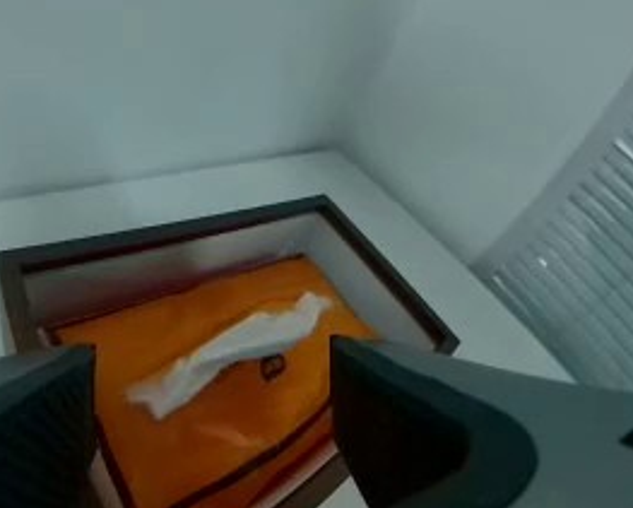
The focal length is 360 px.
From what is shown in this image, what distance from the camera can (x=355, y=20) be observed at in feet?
1.297

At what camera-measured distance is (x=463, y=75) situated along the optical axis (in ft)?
1.649

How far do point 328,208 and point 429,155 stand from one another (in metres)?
0.361

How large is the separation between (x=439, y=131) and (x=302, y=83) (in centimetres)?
24.5

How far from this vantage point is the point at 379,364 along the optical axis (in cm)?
8.3

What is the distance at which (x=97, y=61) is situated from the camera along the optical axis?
0.710 feet

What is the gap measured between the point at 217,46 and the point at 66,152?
0.573ft

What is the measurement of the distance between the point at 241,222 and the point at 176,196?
6.80 inches

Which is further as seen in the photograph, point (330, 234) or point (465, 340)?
point (465, 340)

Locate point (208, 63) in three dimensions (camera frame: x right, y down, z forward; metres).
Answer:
(-0.096, -0.178, 0.299)

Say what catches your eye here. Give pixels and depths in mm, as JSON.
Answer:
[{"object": "dark brown box container", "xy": [176, 232], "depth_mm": 187}, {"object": "orange packet", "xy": [213, 391], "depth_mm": 154}]

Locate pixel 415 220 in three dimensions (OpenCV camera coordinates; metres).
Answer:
(0.161, -0.052, 0.613)

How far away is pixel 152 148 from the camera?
0.331 m

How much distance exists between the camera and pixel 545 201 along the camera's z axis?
547mm

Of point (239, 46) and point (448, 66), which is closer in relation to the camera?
point (239, 46)

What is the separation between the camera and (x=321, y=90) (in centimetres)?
46.3

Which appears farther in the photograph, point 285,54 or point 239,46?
point 285,54

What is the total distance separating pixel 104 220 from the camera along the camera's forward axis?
0.285m
